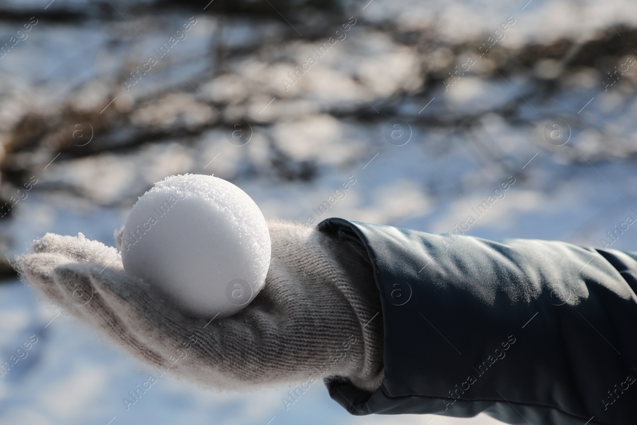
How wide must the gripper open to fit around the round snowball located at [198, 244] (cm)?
It's about 8.0 cm across.
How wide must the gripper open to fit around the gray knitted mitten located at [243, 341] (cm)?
It's about 9.1 cm across.
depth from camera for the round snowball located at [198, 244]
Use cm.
Estimated at 35.2 cm.
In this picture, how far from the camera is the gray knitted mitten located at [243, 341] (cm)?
The camera is 34.8 cm from the gray knitted mitten located at [243, 341].
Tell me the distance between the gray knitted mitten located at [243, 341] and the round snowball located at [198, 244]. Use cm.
About 5.6 cm apart.
